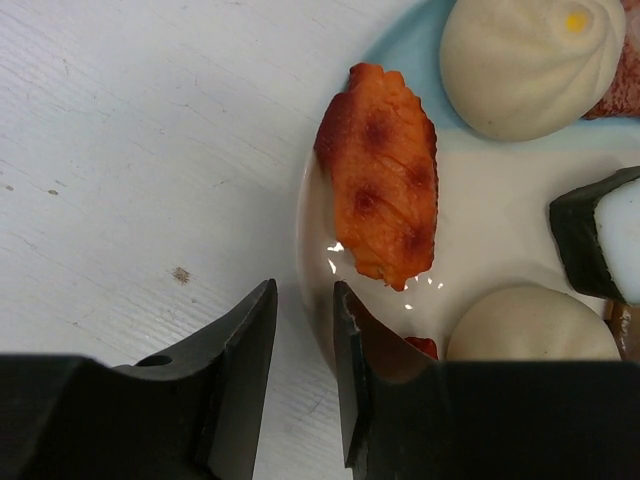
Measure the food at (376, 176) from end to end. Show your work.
Actual size ~ 6.9 cm
Endpoints: (371, 65), (381, 278)
Size in the image = sqrt((381 - 371)**2 + (278 - 65)**2) = 213 px
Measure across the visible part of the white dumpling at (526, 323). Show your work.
Actual size ~ 4.9 cm
Endpoints: (459, 323), (604, 323)
Size in the image = 604 - 459 = 145 px
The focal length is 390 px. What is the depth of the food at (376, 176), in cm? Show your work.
Depth = focal length * actual size / size in the image = 390 * 6.9 / 213 = 12.6 cm
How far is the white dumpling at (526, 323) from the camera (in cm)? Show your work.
Depth = focal length * actual size / size in the image = 390 * 4.9 / 145 = 13.2 cm
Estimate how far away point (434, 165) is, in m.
0.128
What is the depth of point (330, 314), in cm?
15.5
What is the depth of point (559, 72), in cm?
11.7
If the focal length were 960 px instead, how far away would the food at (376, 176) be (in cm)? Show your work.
Depth = focal length * actual size / size in the image = 960 * 6.9 / 213 = 31.1 cm
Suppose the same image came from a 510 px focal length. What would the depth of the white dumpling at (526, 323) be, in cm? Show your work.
Depth = focal length * actual size / size in the image = 510 * 4.9 / 145 = 17.2 cm
